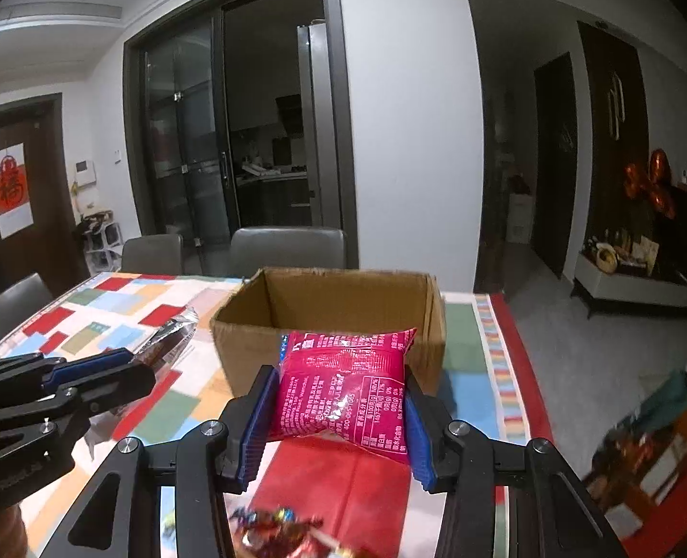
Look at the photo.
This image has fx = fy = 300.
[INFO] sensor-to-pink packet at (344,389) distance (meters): 0.09
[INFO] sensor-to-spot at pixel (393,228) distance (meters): 1.39
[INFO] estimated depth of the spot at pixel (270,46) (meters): 2.78
